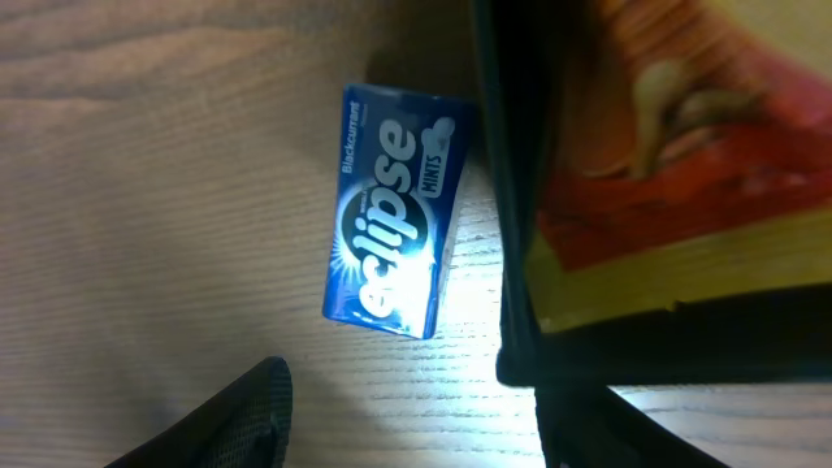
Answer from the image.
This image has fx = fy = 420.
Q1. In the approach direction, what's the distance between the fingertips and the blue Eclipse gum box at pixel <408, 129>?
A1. Approx. 4.8 cm.

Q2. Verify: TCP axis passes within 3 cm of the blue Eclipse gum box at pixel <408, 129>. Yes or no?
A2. no

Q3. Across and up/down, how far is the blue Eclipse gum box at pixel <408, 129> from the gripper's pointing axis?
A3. 0.1 cm to the left; 4.8 cm up.

